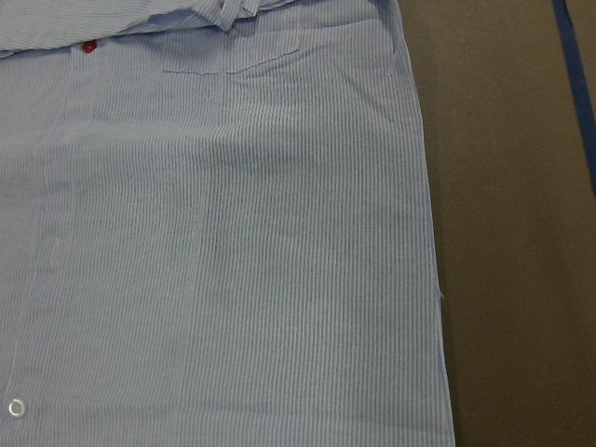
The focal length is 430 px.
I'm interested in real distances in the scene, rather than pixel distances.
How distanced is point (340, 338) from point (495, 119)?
17.3 centimetres

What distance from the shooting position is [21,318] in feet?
1.00

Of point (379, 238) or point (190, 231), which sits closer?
point (379, 238)

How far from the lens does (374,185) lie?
0.927 feet

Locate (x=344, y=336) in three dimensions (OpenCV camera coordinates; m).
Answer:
(0.027, 0.069, 0.259)

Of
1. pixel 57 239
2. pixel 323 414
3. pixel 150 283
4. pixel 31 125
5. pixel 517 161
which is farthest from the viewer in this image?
pixel 31 125

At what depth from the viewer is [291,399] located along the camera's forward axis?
0.26 meters

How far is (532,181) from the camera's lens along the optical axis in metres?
0.27

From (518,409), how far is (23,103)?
0.42 m

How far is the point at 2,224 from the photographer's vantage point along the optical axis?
1.085 feet

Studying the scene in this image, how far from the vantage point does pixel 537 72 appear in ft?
0.94

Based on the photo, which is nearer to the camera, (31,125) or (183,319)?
(183,319)

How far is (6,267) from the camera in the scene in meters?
0.32

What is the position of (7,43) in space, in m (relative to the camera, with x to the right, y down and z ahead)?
(-0.257, -0.158, 0.378)

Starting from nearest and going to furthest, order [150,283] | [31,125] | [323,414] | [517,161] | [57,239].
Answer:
[323,414], [517,161], [150,283], [57,239], [31,125]

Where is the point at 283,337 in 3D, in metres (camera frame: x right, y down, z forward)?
(-0.010, 0.071, 0.266)

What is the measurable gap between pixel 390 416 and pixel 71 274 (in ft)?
0.77

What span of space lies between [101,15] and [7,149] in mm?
138

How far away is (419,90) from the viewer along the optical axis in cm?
29.7

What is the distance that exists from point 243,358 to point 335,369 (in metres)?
0.06

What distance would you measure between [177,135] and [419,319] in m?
0.21

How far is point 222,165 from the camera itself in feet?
1.00
